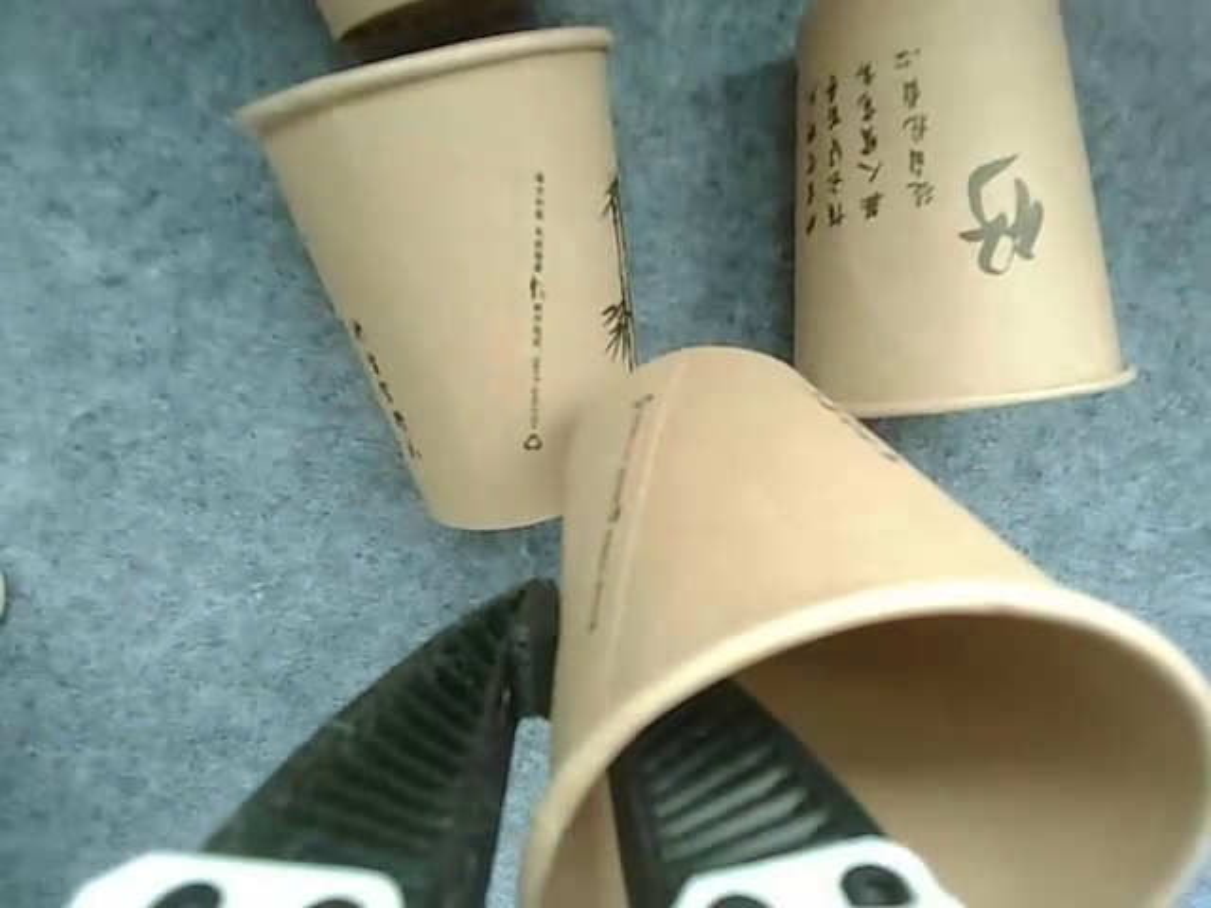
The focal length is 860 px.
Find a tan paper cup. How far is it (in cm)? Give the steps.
Location: (447, 174)
Edge pixels: (420, 55), (532, 522)
Apparent span = √((532 − 420)² + (522 − 55)²) = 480 px
Physical span ≈ 9.0 cm
Depth = focal length × physical span / apparent span = 860 × 9.0 / 480 = 16.1 cm
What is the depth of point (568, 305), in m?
0.163
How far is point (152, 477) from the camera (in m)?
0.228
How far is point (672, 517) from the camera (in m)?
0.102
